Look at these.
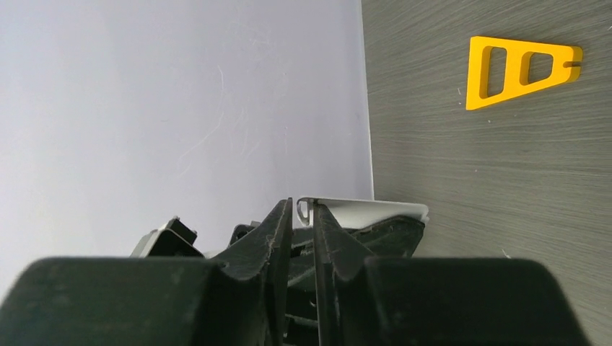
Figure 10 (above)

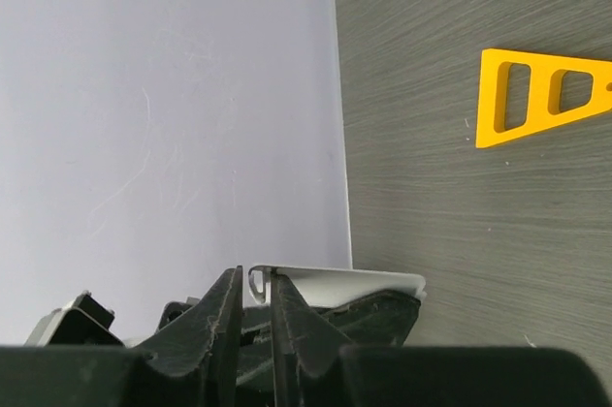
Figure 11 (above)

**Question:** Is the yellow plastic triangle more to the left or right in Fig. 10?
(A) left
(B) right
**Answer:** B

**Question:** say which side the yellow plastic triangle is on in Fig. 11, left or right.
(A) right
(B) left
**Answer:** A

